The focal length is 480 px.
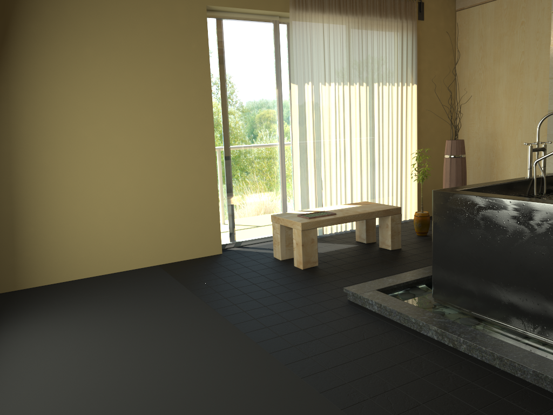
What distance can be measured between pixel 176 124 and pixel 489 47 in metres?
3.75

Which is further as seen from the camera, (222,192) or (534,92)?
(534,92)

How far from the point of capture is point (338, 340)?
2659mm

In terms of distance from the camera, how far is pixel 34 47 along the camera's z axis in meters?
3.70

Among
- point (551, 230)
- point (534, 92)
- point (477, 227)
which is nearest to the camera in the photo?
point (551, 230)

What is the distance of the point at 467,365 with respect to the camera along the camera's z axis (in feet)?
7.62

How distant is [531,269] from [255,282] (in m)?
1.97

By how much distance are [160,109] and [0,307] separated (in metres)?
2.00

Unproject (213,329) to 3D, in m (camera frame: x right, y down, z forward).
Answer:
(-0.38, 0.78, 2.88)

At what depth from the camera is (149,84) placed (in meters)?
4.16

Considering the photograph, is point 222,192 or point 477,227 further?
point 222,192

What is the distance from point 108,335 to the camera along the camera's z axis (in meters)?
2.86

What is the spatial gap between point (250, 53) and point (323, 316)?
288 cm

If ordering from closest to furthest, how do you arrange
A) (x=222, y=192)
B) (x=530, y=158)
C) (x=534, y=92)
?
(x=530, y=158)
(x=222, y=192)
(x=534, y=92)

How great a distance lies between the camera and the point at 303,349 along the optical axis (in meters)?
2.57

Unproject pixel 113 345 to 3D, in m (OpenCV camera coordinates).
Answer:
(-0.93, 0.83, 2.73)

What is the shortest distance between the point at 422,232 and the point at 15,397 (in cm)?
393

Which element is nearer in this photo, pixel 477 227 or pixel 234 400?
pixel 234 400

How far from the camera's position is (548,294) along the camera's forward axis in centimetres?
241

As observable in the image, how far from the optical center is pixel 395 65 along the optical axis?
17.9ft

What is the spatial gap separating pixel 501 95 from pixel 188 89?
3.58 metres

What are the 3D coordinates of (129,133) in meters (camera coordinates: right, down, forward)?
(-1.26, -0.58, 4.12)

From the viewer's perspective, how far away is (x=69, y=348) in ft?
8.89
